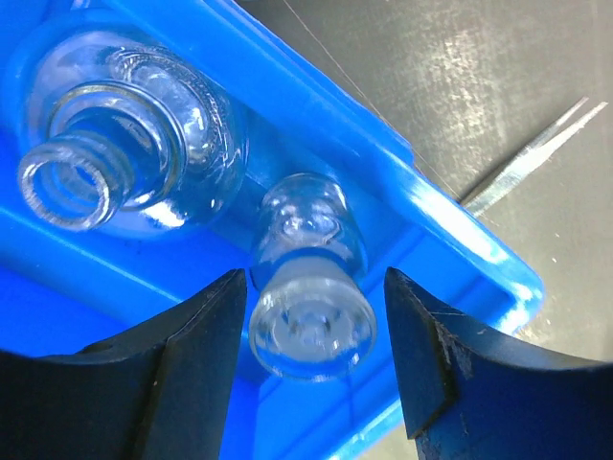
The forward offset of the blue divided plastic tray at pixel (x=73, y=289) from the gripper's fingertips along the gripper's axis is 2.4 centimetres.
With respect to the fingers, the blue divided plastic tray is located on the left.
